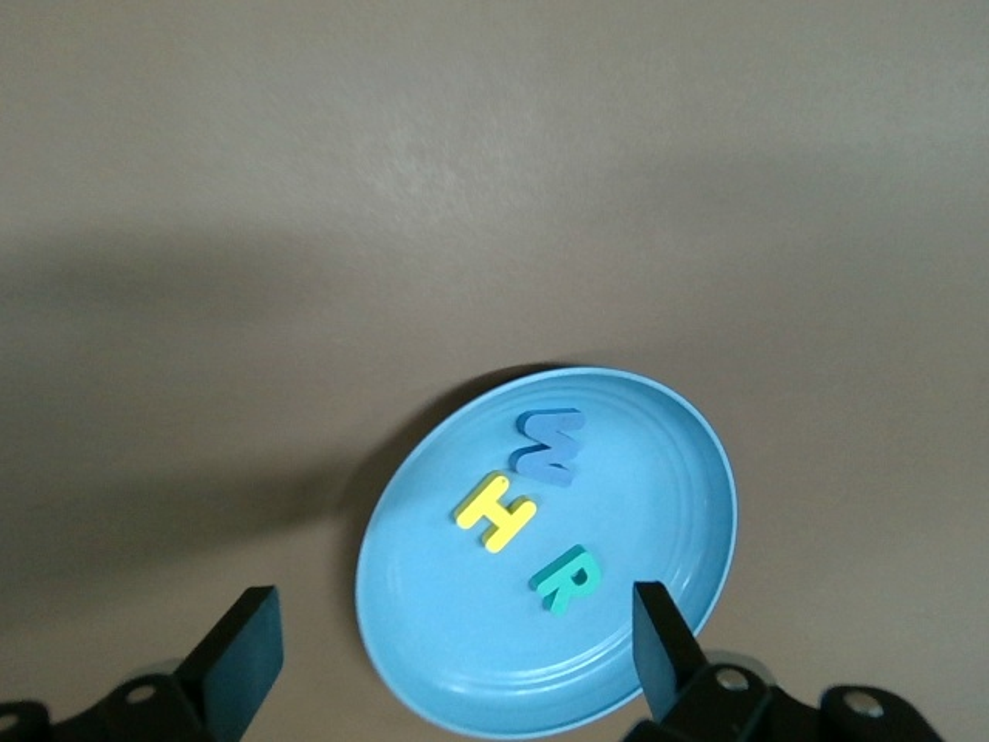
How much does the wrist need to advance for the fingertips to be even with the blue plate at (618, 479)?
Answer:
Something like 147 mm.
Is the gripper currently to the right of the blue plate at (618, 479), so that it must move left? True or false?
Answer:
false
